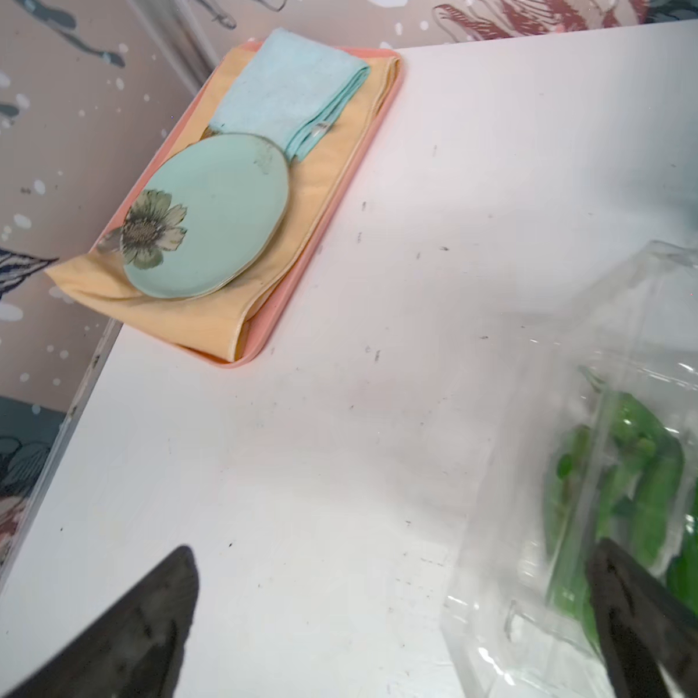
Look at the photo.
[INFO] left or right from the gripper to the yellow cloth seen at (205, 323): Left.
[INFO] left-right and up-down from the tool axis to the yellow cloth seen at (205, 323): Left 16 cm, down 5 cm.
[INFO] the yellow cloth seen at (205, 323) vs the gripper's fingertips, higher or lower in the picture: Higher.
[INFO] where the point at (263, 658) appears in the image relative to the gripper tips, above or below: Below.
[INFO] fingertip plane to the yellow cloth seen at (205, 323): 25 cm.
